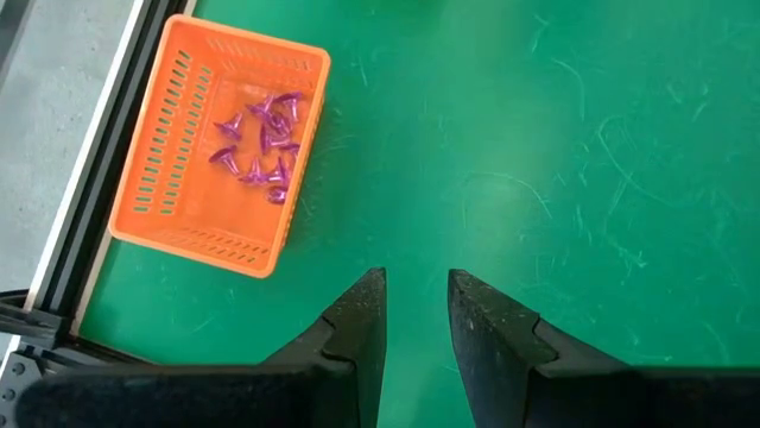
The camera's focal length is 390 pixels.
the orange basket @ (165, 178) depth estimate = 28.1 centimeters.
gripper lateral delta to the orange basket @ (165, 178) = Left: 17.1 centimeters.
